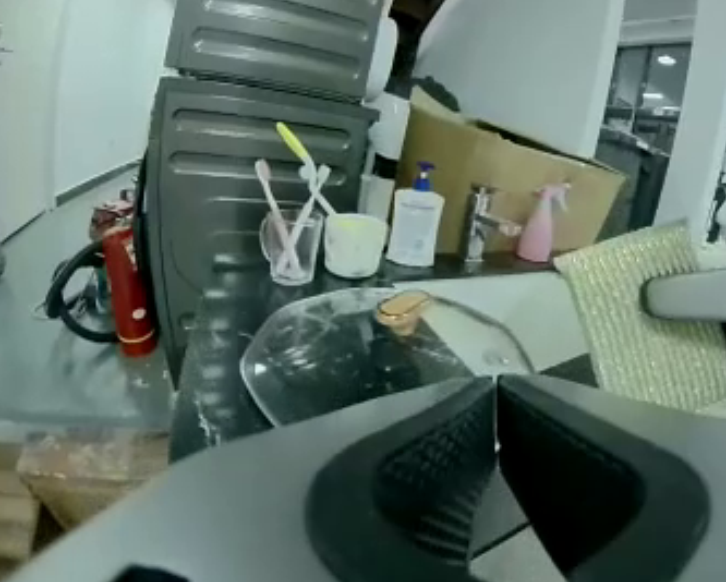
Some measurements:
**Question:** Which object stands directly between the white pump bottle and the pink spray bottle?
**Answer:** A silver faucet

**Question:** Is the spot at (714, 151) nearer the camera than the spot at (618, 99), or is it the reverse?
**Answer:** The spot at (714, 151) is nearer.

**Question:** Distance from camera to the lid near (356, 349): does it exceed 30 centimeters?
**Answer:** yes

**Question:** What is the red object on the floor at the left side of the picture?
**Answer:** It is a fire extinguisher.

**Question:** What's the distance between the spot at (530, 210) and the lid near (356, 349)? Round it.
**Answer:** The distance is about 59 centimeters.

**Question:** How much distance separates the camera from the spot at (454, 371)? Round it.
**Answer:** 36 centimeters from the camera.

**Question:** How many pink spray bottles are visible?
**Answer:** One spray bottle

